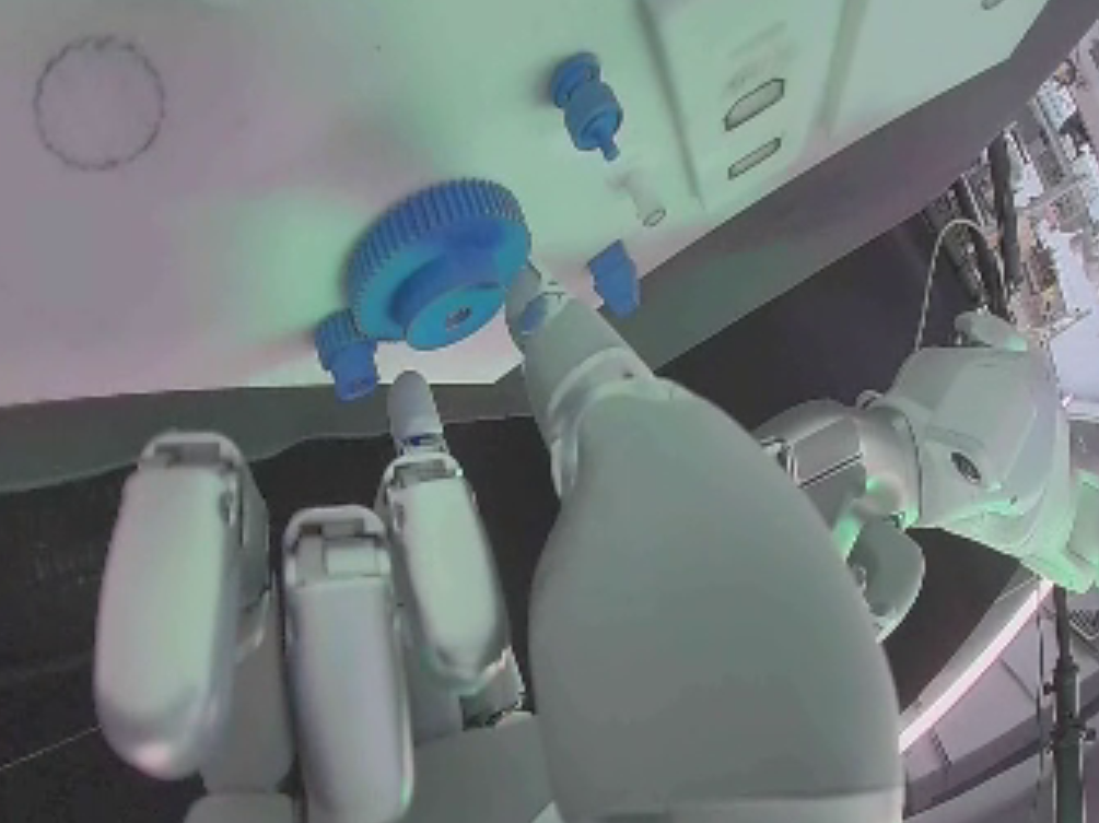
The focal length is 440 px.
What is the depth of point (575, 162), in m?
0.131
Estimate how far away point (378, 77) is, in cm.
7.3
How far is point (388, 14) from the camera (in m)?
0.061
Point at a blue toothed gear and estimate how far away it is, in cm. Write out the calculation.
Pixel: (444, 257)
Opposite edges: (351, 310), (524, 223)
Size in pixels = sqrt((524 - 351)**2 + (310 - 223)**2) = 194 px
Actual size ~ 5.6 cm
Distance from the camera = focal length * actual size / size in pixels = 440 * 5.6 / 194 = 12.7 cm
